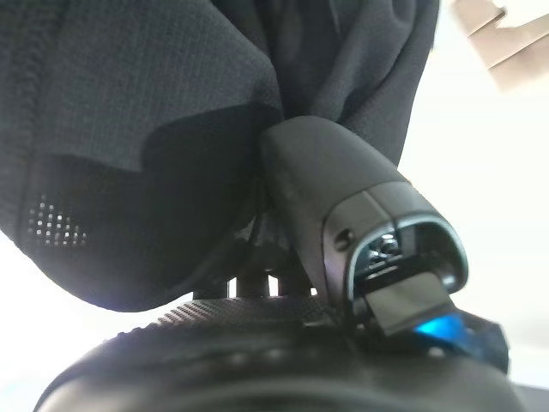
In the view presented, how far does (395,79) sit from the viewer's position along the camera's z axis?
0.378 ft

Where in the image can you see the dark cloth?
(129, 112)

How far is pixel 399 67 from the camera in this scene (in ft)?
0.379
